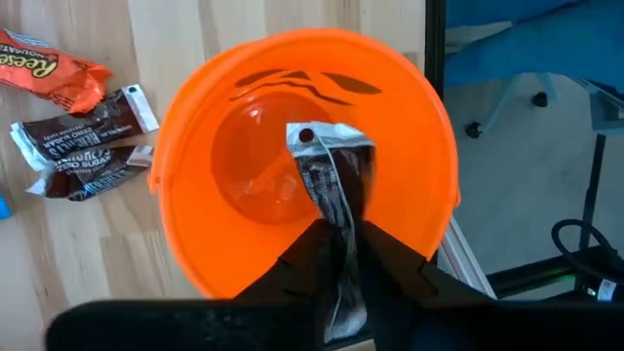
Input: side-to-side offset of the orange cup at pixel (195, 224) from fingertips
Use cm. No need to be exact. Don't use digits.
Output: Left: seven centimetres.
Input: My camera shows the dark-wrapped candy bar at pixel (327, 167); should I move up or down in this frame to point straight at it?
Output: Up.
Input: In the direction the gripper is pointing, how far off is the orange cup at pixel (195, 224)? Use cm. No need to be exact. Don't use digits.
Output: Four centimetres.
